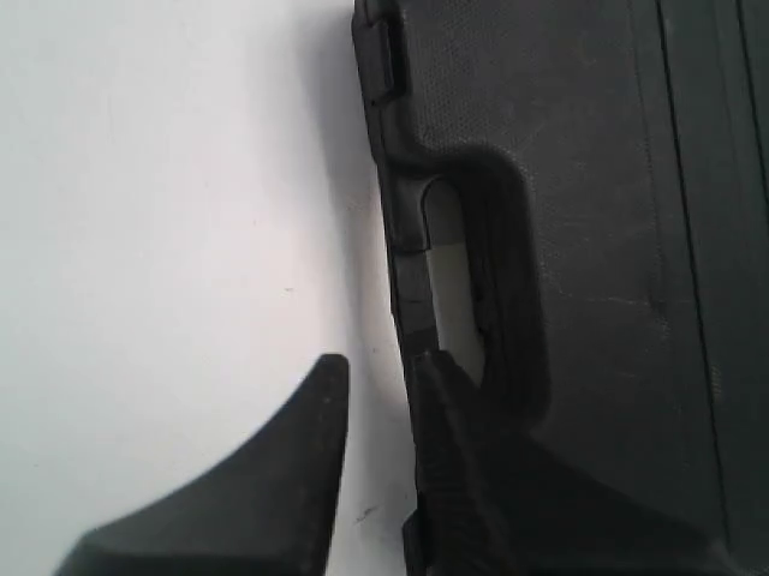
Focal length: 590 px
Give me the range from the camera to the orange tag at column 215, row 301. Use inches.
This photo doesn't show any orange tag.
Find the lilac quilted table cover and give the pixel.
This photo doesn't show any lilac quilted table cover.
left or right of the gripper, the case at column 601, row 240?
Right
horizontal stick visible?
No
